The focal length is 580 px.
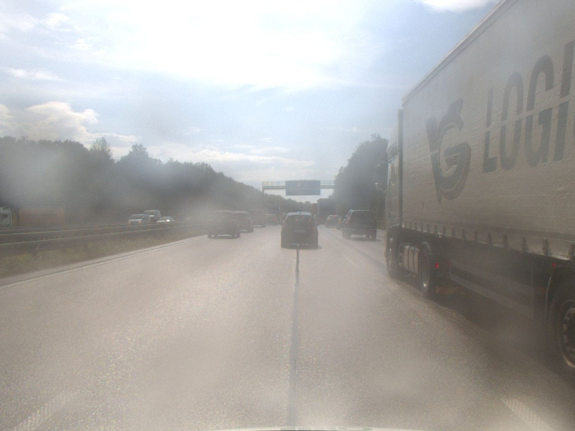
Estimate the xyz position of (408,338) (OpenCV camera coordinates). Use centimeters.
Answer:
(152, 147, 729)

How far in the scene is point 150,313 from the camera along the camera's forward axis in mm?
9027

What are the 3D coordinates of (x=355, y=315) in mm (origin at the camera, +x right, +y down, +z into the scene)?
(1041, 1466, 8916)

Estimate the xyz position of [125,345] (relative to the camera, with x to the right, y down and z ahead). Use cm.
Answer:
(-193, 148, 696)

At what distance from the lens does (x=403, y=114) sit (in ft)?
44.4

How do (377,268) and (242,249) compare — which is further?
(242,249)

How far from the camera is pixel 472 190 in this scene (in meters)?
8.05

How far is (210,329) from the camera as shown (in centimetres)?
791

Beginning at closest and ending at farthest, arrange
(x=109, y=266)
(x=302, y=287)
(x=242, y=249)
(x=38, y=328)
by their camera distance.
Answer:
(x=38, y=328)
(x=302, y=287)
(x=109, y=266)
(x=242, y=249)

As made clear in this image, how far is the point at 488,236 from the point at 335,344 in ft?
8.05

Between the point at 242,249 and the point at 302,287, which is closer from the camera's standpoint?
the point at 302,287

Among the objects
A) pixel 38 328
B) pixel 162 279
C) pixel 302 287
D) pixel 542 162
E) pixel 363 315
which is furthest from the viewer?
pixel 162 279

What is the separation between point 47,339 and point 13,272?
7.93m

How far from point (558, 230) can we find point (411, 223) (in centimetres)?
685

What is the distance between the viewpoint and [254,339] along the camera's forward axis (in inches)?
276

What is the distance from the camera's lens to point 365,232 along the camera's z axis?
35463 mm

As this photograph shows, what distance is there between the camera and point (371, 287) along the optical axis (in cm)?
1221

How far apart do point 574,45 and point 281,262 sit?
14.1 meters

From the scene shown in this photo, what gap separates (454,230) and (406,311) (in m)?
1.51

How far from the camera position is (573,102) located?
5.22 m

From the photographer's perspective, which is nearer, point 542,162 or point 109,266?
point 542,162

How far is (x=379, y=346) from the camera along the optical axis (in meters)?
6.75

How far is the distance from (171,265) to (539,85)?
1347cm
